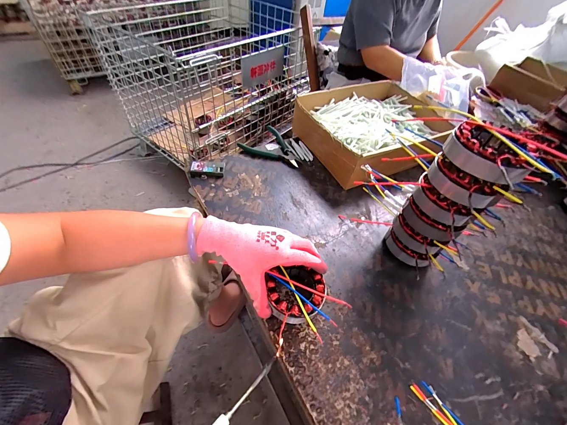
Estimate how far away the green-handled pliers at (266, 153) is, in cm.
59.3
